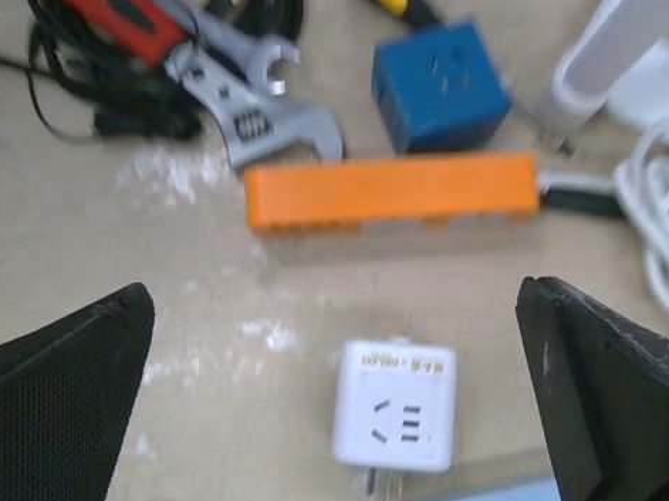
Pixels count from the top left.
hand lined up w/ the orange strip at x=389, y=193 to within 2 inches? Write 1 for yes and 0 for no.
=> 0
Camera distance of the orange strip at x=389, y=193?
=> 12.7 inches.
